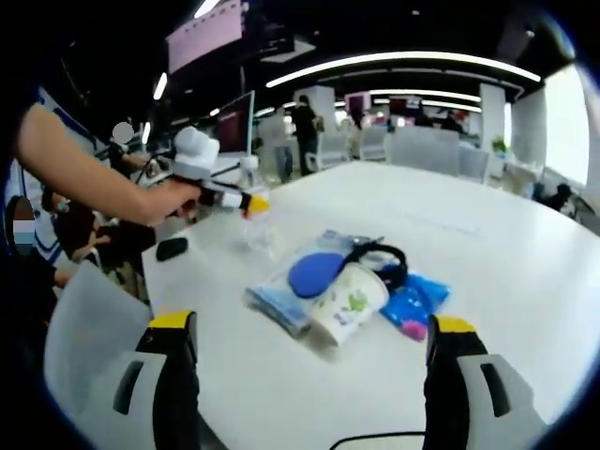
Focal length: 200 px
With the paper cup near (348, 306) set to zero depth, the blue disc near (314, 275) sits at 0.114 meters.
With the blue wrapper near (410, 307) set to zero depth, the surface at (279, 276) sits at 0.089 meters.
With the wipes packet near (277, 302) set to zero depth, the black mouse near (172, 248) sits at 0.143 meters.
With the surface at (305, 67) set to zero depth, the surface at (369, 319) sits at -3.327 meters.
